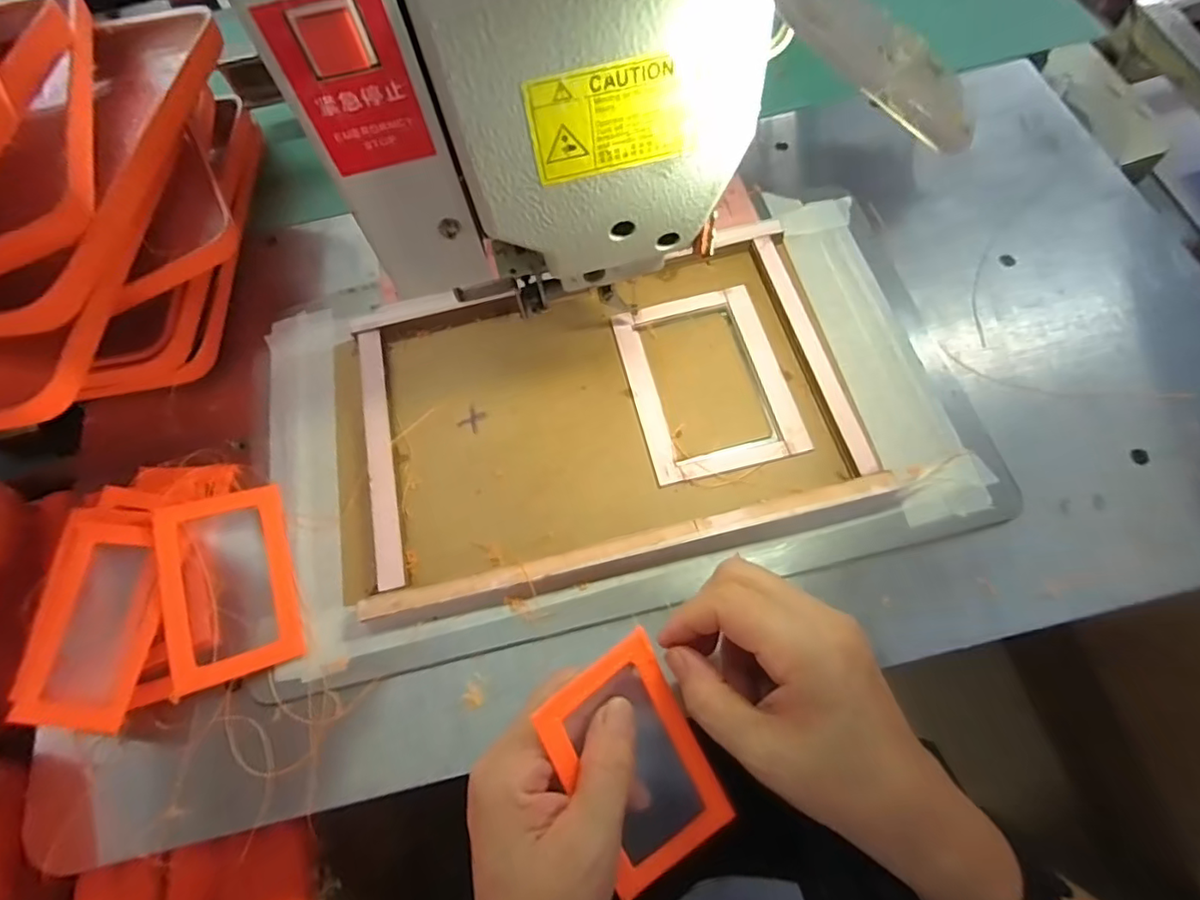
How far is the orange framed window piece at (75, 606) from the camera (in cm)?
32.3
